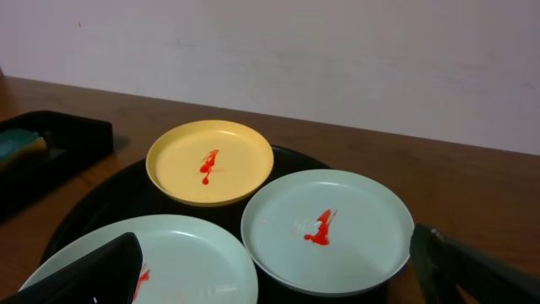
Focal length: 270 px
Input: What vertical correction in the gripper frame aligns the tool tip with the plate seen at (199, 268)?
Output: Go 15.0 centimetres down.
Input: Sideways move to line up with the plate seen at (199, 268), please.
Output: About 6.9 centimetres to the left, I think.
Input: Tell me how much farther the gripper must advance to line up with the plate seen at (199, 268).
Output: Looks like 12.7 centimetres.
